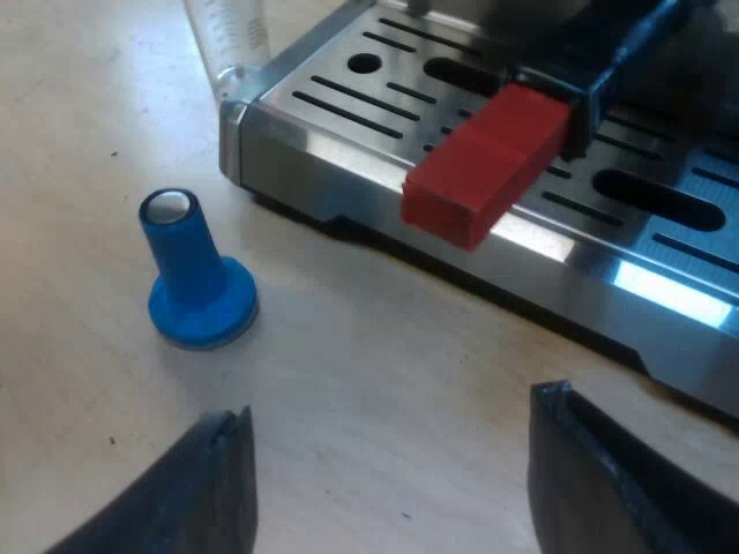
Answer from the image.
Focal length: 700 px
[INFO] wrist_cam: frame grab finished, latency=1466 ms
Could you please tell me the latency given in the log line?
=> 1466 ms
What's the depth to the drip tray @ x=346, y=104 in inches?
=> 14
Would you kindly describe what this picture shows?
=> A blue object with a round base and a silvery top stands on a pale wooden surface beside a slotted metal drip tray, with a red block on a dark handle above the tray and two dark gripper fingers at the bottom edge.
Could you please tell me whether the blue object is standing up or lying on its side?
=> The blue object is standing upright.
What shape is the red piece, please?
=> A rectangular block
